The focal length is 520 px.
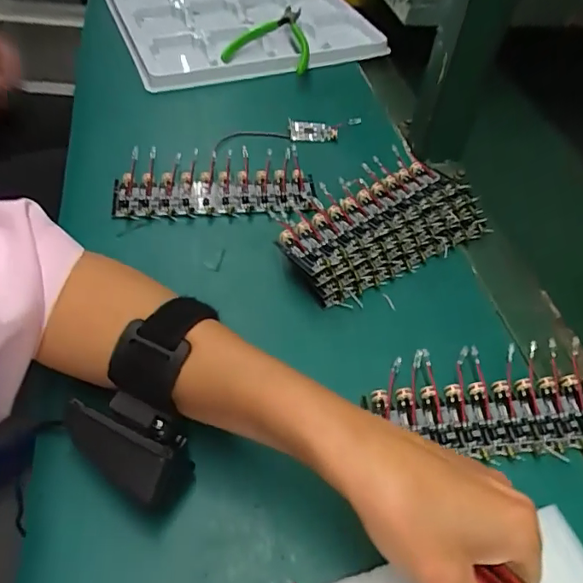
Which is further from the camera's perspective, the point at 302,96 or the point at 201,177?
the point at 302,96

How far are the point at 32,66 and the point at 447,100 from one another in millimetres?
1017

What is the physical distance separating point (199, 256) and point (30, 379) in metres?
0.153

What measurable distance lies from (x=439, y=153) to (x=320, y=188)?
0.149 m

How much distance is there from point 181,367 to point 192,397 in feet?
0.049

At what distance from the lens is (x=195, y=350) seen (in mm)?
244

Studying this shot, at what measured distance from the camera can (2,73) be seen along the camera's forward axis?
0.698m

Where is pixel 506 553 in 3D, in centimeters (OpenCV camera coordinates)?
(8.4, 10.3, 20.0)

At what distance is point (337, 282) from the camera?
1.187ft

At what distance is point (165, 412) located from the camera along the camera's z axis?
0.255m

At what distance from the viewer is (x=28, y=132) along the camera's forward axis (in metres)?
0.637

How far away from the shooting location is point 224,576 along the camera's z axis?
0.249 metres

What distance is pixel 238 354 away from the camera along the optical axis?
9.56 inches

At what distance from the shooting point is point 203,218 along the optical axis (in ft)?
1.355

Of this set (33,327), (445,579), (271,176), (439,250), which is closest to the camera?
(445,579)

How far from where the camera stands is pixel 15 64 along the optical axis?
2.326 feet

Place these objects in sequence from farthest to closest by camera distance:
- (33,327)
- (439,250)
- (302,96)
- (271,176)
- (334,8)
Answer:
(334,8) → (302,96) → (271,176) → (439,250) → (33,327)

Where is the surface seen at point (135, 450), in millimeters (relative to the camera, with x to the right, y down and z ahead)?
(-76, 77, 249)

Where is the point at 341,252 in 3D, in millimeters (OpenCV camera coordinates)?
(35, -28, 364)

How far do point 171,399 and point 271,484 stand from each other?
8.3 cm

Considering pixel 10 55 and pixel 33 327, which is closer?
pixel 33 327

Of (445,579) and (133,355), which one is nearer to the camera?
(445,579)

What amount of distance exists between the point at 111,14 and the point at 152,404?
59.9cm
